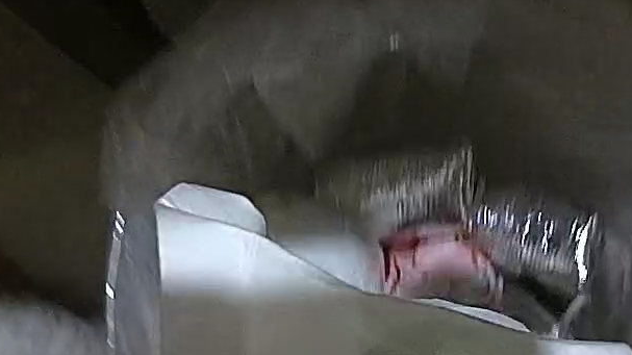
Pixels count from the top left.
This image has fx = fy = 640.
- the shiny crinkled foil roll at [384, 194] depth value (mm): 325
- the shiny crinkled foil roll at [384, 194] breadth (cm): 3.7
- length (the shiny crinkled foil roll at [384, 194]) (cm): 7.6
